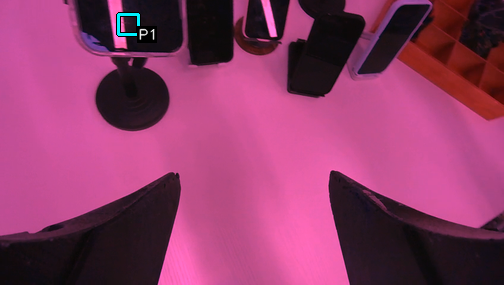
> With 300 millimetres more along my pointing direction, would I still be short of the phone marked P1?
no
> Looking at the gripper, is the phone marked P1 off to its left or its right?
left
